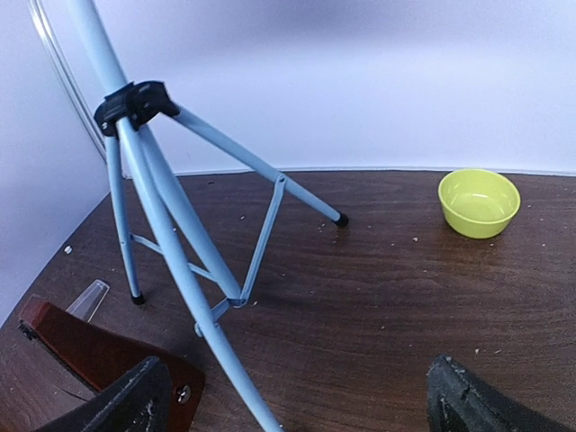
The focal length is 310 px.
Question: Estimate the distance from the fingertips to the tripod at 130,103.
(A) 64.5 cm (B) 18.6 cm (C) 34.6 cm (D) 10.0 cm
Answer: (B)

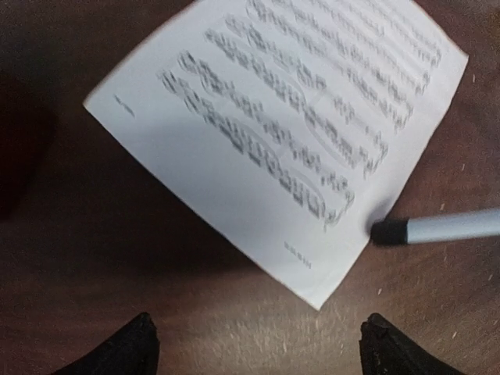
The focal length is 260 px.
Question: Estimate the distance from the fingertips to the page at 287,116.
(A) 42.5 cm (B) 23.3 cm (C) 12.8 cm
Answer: (C)

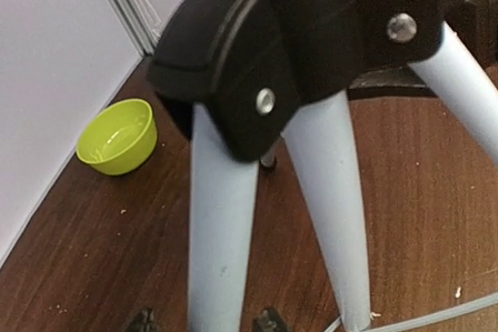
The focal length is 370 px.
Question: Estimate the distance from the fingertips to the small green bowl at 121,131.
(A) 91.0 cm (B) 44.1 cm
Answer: (B)

